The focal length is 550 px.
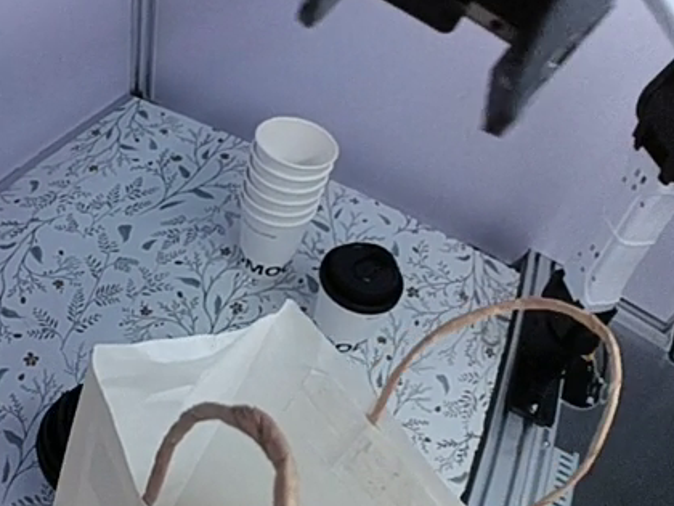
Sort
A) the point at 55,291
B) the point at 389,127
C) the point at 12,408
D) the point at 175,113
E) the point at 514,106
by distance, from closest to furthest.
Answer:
the point at 514,106
the point at 12,408
the point at 55,291
the point at 389,127
the point at 175,113

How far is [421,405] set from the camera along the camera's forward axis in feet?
1.97

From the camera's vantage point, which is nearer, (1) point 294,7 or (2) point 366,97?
(1) point 294,7

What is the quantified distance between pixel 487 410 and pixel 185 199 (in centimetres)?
48.2

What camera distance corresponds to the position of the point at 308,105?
850 millimetres

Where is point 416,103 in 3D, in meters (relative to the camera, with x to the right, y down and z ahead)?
(0.120, -0.219, 0.785)

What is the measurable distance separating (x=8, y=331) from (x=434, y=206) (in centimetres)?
65.0

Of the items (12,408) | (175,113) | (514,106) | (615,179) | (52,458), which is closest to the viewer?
(514,106)

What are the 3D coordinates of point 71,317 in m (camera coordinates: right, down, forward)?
(-0.295, 0.070, 0.558)

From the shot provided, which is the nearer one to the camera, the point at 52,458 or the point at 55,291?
the point at 52,458

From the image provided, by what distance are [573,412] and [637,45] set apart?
480 millimetres

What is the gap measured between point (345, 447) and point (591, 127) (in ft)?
2.10

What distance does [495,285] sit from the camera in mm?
776

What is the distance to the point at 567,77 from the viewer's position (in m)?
0.68

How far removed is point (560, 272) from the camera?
600mm

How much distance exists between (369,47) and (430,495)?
666 mm

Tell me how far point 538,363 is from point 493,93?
56.0cm

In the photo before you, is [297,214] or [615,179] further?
[615,179]

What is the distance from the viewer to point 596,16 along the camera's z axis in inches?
7.06

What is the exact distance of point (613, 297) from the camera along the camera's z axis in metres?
0.55

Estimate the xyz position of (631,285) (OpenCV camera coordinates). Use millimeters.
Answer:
(482, 45, 808)

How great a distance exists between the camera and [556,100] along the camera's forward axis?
2.313 feet

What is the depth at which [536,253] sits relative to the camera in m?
0.86
